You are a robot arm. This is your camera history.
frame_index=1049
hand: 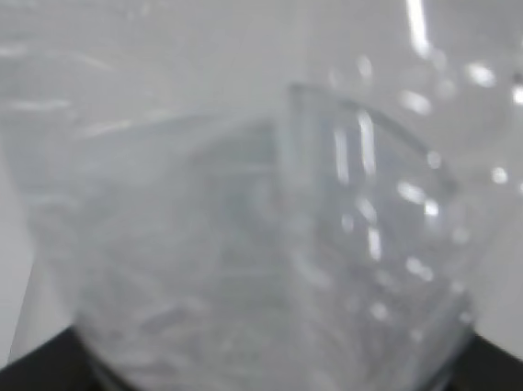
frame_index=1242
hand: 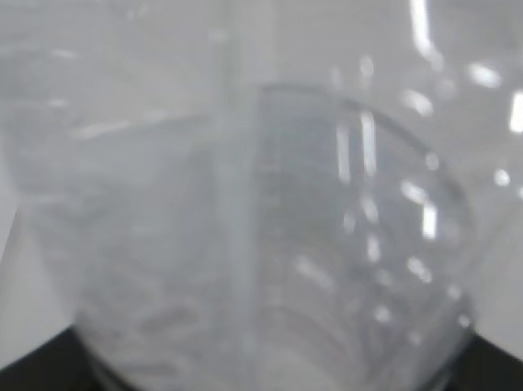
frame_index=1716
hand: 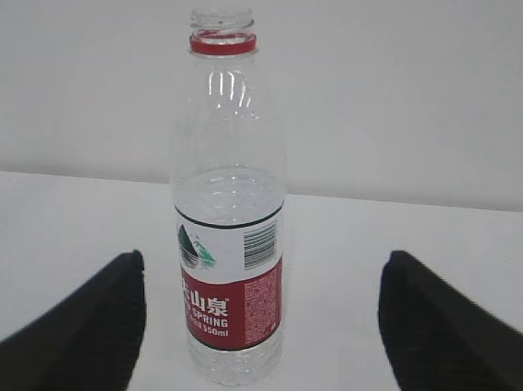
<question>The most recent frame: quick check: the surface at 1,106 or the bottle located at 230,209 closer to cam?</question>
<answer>bottle located at 230,209</answer>
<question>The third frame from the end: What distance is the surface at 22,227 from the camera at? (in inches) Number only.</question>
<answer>18.4</answer>
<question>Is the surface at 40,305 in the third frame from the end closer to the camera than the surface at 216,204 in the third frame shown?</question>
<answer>No</answer>
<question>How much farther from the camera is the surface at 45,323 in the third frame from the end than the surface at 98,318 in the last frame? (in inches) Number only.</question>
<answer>14.9</answer>
